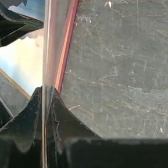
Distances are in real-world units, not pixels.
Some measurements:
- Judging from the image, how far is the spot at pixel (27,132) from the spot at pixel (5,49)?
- about 21.6 inches
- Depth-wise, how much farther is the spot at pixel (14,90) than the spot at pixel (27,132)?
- about 20.0 inches
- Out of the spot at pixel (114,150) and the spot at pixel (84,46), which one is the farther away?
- the spot at pixel (84,46)
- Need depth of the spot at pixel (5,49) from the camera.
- about 23.3 inches
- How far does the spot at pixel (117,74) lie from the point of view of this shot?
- about 12.7 inches
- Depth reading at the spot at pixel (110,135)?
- about 13.8 inches
